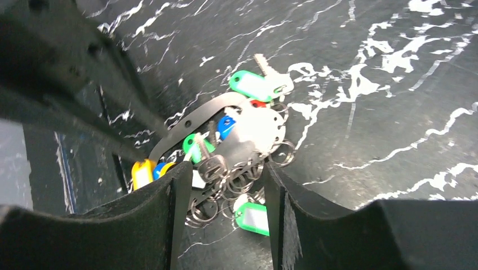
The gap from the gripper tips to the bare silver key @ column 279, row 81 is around 11.1 cm.
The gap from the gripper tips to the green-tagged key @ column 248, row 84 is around 10.6 cm.
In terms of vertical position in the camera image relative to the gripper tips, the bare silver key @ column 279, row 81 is further up.
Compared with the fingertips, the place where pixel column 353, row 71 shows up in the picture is higher.
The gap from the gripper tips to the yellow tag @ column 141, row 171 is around 12.2 cm.
